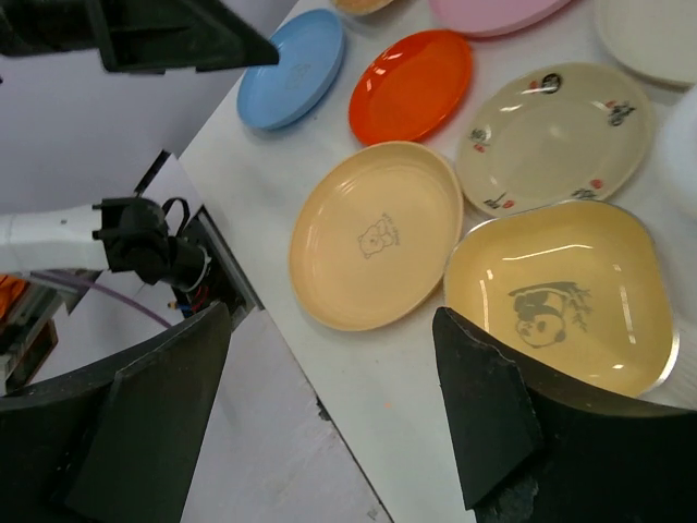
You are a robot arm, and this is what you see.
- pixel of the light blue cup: can't see any light blue cup
- depth to the countertop @ (316, 360): 43.6 cm
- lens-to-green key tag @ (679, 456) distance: not in the image
- the yellow square plate @ (561, 294) z-depth: 32.1 cm
